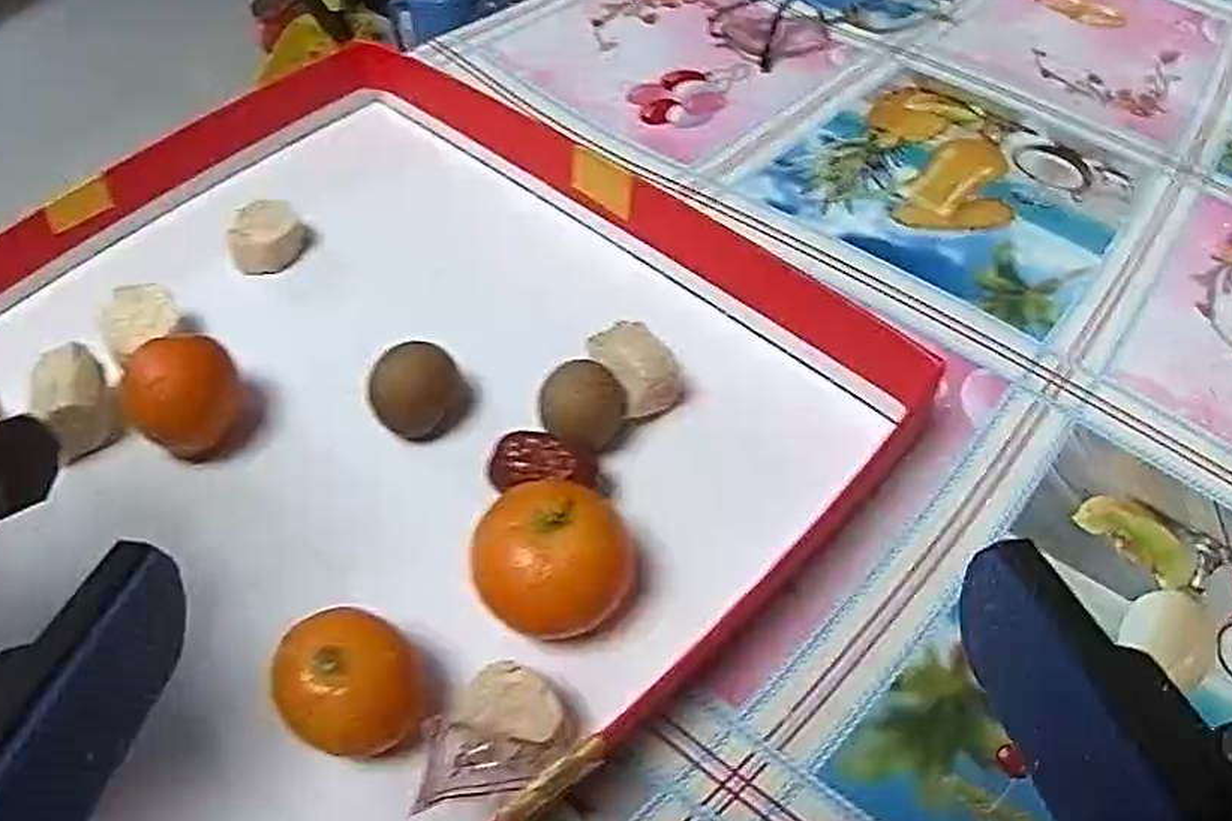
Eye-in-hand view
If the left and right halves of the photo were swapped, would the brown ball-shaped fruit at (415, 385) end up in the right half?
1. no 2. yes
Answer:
2
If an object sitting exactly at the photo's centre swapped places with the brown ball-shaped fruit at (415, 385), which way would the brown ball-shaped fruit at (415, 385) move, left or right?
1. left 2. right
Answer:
2
